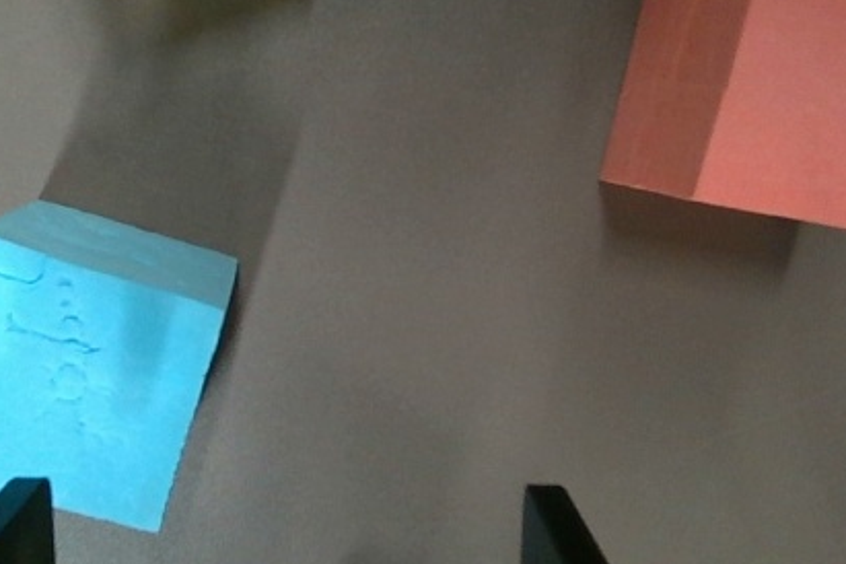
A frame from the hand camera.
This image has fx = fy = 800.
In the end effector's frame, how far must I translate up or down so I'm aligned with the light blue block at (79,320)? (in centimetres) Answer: 3.9 cm up
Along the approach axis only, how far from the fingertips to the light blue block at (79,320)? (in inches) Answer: 0.8 in
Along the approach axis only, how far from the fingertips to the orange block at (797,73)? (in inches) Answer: 1.2 in
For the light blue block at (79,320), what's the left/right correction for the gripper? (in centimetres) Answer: 4.9 cm left
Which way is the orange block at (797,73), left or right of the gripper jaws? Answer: right
